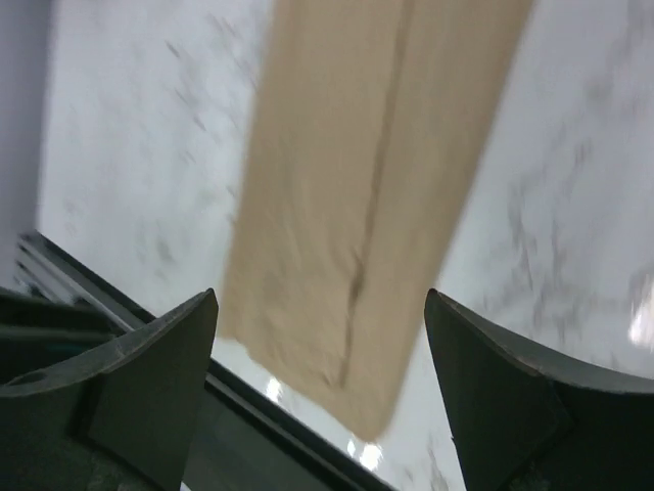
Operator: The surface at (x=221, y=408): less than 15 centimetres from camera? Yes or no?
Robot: No
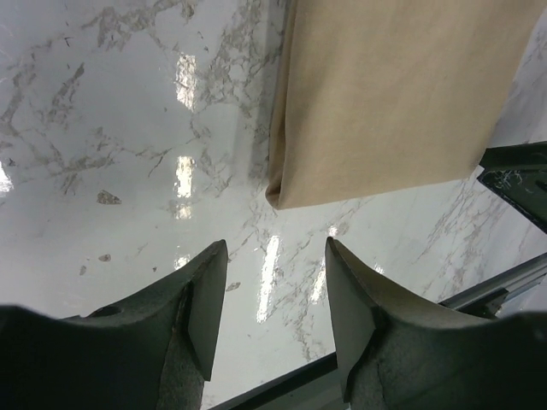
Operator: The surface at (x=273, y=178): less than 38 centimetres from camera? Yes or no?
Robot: Yes
